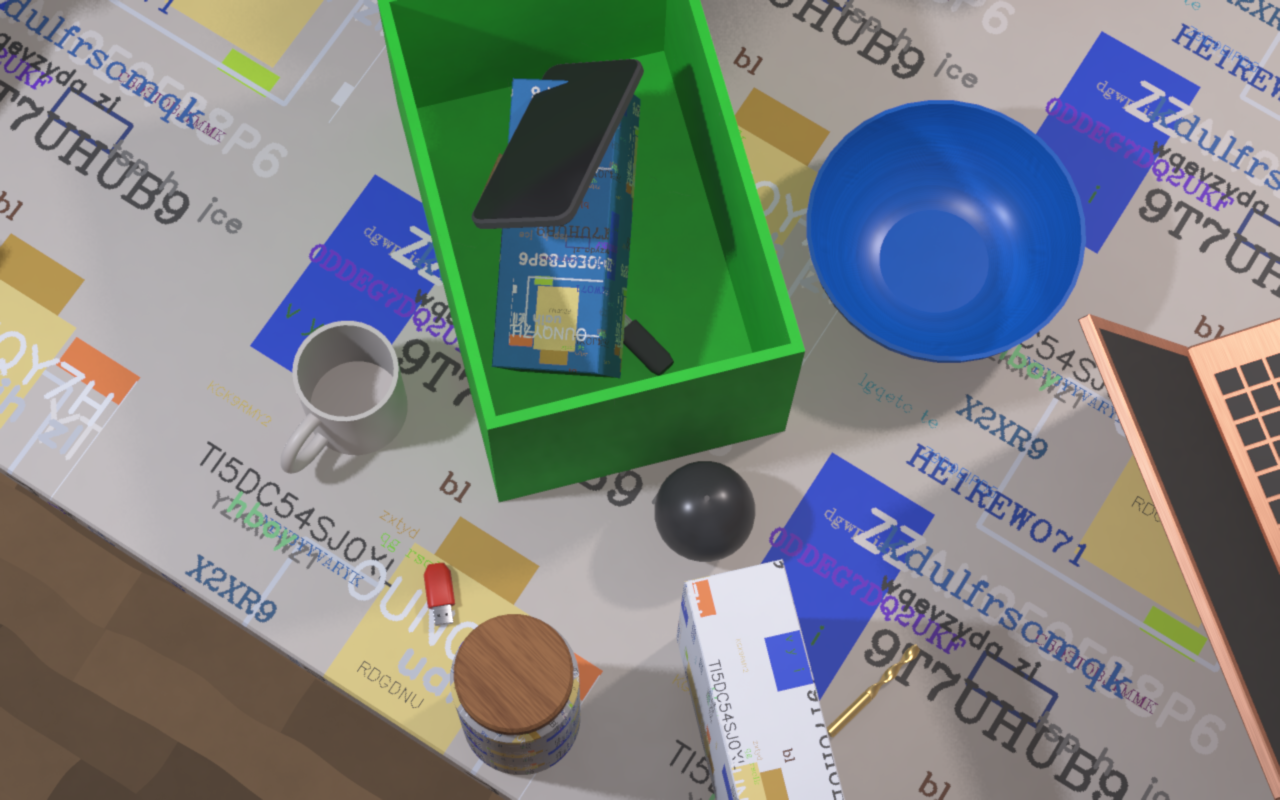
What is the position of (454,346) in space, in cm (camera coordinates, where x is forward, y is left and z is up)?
(165.1, 12.7, 3.7)

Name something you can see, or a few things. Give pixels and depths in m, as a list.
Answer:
- box (570, 268): 1.567 m
- plug (646, 347): 1.637 m

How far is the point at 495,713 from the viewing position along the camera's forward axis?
1.42 meters

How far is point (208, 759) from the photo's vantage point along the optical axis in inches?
85.78

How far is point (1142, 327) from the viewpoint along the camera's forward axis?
1663mm

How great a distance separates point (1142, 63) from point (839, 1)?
0.724 feet

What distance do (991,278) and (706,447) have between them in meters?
0.23

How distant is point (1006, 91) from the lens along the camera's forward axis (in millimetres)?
1714

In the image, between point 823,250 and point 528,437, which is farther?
point 823,250

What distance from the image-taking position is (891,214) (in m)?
1.68

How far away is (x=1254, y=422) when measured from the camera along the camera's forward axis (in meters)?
1.63

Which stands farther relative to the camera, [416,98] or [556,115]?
[416,98]

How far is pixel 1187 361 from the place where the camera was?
1.63 m

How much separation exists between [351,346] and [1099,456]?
20.09 inches

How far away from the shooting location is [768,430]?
162.4 centimetres

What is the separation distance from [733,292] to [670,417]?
16.1 centimetres

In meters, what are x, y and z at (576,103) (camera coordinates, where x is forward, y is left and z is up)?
(1.551, 0.041, 0.191)
